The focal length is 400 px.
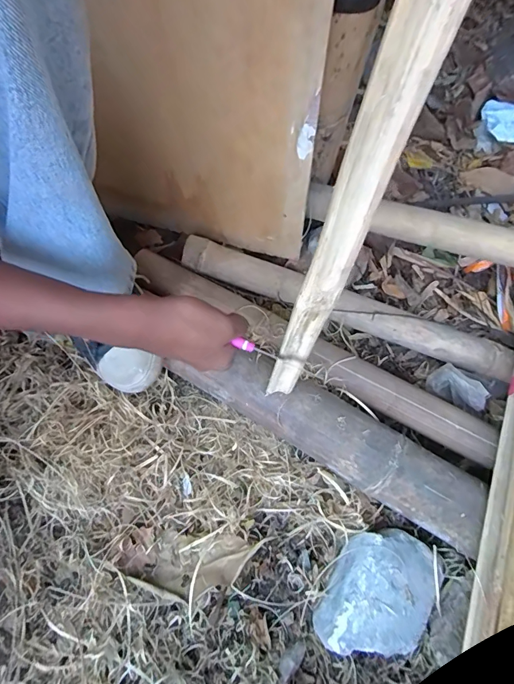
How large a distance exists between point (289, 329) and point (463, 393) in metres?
0.315

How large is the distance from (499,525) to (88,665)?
437 mm

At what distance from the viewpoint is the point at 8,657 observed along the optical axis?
43.1 centimetres

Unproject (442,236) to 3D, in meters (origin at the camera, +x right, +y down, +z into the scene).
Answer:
(0.242, -0.138, 0.527)

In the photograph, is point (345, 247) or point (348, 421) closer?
point (345, 247)

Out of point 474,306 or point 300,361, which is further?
point 474,306

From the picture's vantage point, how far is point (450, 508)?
0.440 metres

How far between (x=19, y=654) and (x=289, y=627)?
28.5 centimetres

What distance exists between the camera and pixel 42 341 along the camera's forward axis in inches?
21.36

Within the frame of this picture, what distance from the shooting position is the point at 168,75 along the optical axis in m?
0.434

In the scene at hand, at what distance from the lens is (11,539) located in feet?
1.582

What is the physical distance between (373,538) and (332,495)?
2.66 inches

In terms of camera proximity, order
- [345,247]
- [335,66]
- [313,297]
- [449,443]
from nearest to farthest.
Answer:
[345,247], [313,297], [335,66], [449,443]

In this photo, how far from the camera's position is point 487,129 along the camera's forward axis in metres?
0.784

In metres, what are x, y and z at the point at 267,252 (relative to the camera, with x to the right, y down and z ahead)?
(0.016, -0.133, 0.600)

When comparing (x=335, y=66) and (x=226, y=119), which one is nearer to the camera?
(x=335, y=66)

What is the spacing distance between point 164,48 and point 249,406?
0.397 metres

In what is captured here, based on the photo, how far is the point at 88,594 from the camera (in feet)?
1.454

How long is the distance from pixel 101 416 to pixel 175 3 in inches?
17.45

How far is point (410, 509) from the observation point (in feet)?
1.489

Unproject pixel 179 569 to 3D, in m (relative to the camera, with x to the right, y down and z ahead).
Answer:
(-0.088, 0.260, 0.460)

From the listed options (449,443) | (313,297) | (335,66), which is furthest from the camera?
(449,443)

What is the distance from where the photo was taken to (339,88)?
0.438 metres
